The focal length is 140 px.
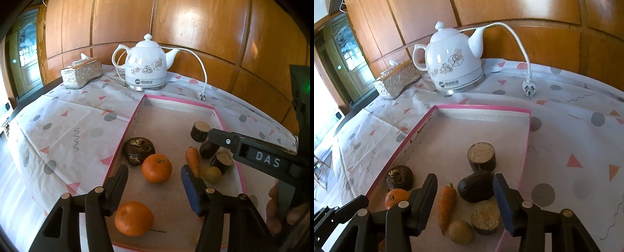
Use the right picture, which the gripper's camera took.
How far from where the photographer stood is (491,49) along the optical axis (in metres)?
0.411

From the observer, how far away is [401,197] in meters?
0.142

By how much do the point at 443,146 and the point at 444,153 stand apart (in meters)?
0.016

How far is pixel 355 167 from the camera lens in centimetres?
25.3

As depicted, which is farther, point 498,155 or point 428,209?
point 498,155

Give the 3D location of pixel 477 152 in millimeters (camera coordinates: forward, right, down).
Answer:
(173, 10, 33)

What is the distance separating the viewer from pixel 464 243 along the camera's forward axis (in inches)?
4.22

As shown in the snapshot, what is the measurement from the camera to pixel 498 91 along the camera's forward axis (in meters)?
0.328

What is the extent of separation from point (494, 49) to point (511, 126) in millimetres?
301

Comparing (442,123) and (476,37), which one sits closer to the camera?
(442,123)

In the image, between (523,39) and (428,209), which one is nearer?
(428,209)

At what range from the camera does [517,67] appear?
35.6 centimetres

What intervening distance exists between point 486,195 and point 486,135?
106 mm

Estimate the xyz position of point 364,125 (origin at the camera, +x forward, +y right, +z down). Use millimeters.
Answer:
(405, -360, -9)

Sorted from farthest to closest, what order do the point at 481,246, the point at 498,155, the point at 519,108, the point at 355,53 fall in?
1. the point at 355,53
2. the point at 519,108
3. the point at 498,155
4. the point at 481,246

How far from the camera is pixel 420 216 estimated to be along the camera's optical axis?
66mm

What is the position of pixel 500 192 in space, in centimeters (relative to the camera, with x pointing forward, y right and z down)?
(9.2, 2.2, 4.6)

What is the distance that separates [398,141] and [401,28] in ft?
2.041

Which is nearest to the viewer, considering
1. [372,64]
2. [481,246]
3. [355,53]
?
[481,246]

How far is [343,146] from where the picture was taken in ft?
1.148

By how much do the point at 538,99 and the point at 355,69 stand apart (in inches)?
173.01

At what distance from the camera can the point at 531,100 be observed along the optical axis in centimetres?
27.1

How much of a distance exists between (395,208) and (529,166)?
162 millimetres
